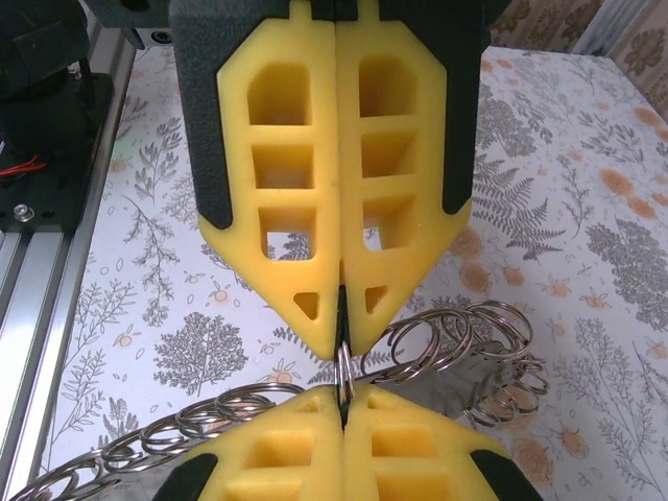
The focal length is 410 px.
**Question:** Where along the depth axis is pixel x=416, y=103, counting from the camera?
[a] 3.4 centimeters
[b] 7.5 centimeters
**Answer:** b

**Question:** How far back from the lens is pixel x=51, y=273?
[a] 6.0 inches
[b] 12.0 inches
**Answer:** b

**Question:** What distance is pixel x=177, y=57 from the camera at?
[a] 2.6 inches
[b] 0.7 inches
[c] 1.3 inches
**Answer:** a

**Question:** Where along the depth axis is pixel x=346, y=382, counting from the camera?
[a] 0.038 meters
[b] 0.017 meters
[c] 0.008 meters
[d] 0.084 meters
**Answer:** d

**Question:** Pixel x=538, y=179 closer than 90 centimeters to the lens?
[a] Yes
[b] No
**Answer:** a

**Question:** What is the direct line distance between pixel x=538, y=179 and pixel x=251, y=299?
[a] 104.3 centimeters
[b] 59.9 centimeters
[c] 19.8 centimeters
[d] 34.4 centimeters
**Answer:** d

